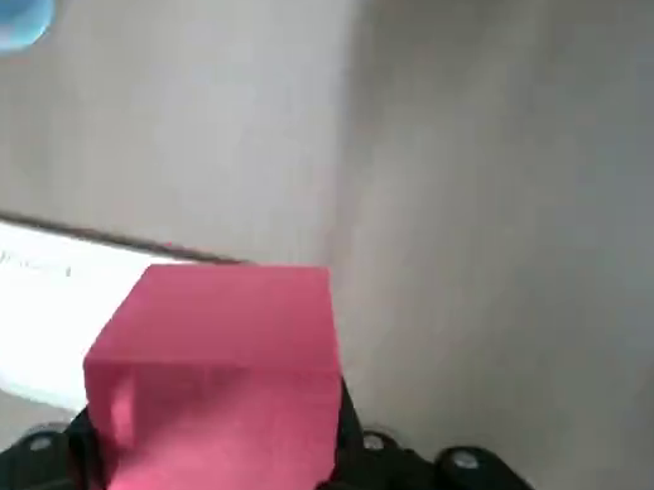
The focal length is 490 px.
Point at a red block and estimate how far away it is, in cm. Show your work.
Pixel: (215, 380)
Edges: (89, 397), (340, 397)
Size in the image = 340 − 89 = 251 px
Actual size ≈ 5.8 cm
Depth = focal length × actual size ÷ size in the image = 490 × 5.8 ÷ 251 = 11.3 cm
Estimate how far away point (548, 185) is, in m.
0.313
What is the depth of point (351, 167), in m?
0.336
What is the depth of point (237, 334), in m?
0.122
